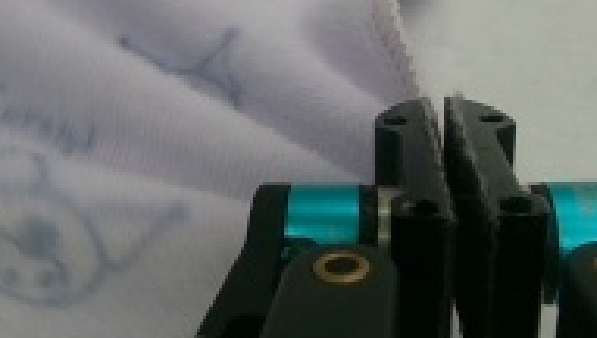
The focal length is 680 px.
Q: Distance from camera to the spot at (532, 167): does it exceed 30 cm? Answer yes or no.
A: No.
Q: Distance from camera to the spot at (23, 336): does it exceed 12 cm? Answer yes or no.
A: No.
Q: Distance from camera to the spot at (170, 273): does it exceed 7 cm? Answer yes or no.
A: Yes.
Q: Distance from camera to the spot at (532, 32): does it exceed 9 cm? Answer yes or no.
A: Yes.
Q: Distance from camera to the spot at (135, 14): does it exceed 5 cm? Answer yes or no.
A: Yes.
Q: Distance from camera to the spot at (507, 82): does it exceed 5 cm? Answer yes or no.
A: Yes.
